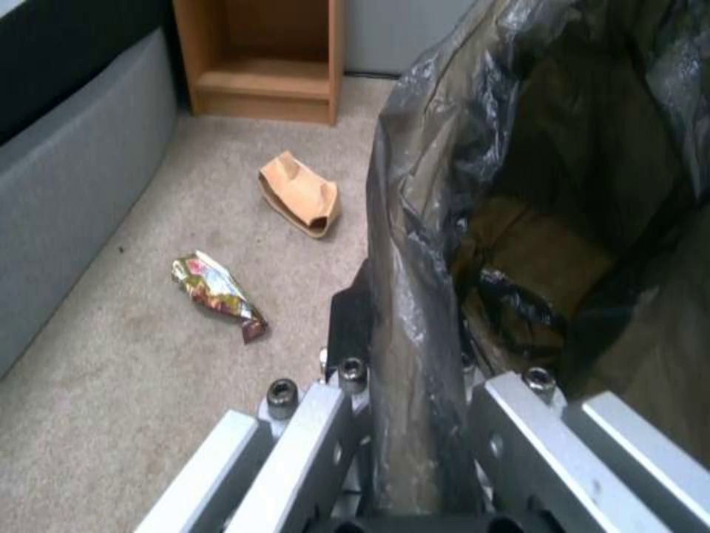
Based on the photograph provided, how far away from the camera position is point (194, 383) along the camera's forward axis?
0.51 meters

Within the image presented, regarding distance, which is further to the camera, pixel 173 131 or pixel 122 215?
pixel 173 131

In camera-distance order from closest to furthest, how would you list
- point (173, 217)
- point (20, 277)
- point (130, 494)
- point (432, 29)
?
point (130, 494)
point (20, 277)
point (173, 217)
point (432, 29)

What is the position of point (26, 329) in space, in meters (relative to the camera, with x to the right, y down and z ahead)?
(-0.474, 0.064, 0.522)

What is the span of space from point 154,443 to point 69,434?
4.20 inches

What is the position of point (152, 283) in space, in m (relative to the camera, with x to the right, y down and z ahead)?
(-0.348, 0.016, 0.623)

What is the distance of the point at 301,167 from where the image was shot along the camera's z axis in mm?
765

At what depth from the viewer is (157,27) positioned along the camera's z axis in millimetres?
823

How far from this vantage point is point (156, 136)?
80.6 centimetres

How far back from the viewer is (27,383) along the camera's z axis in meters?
0.49

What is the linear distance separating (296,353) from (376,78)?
2.906 feet

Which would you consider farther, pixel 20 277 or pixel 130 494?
pixel 20 277

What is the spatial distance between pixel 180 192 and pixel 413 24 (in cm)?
80.6

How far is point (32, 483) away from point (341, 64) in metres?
0.97

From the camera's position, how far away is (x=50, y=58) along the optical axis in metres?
0.55

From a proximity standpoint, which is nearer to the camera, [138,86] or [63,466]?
[63,466]

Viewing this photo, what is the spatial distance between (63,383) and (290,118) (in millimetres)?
706

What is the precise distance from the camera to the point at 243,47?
3.777 feet

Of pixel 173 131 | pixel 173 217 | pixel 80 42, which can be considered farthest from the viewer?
pixel 173 131

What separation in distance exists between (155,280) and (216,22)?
694mm

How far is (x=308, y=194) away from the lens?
733 millimetres

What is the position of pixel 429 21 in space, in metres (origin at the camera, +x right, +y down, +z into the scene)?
(0.230, -0.581, 1.132)

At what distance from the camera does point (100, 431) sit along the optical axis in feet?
1.52
